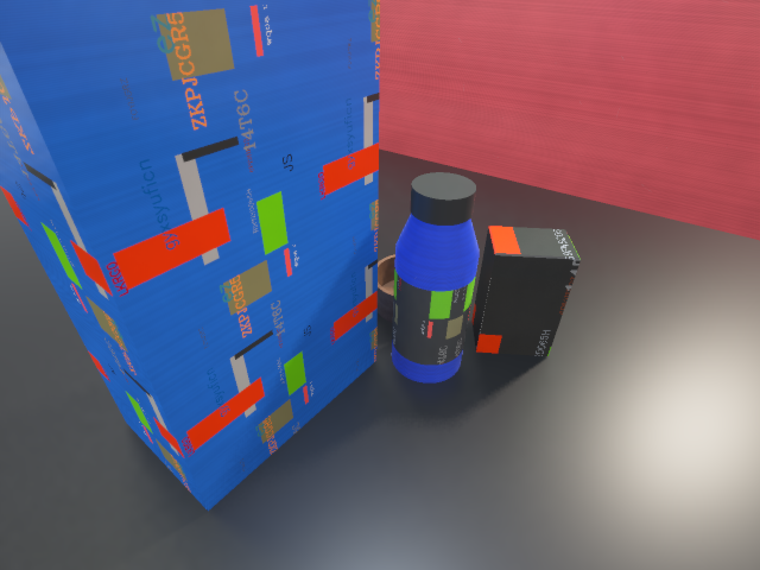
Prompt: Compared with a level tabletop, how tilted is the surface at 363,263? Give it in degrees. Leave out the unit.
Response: 90

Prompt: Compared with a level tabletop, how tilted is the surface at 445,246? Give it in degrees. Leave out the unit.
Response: 70

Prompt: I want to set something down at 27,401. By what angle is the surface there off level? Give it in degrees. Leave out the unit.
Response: 0

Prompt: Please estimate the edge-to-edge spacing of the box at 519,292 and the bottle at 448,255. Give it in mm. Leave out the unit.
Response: 10

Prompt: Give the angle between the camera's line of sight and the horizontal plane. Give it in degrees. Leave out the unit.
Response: 37

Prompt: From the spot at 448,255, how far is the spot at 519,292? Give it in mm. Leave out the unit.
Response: 62

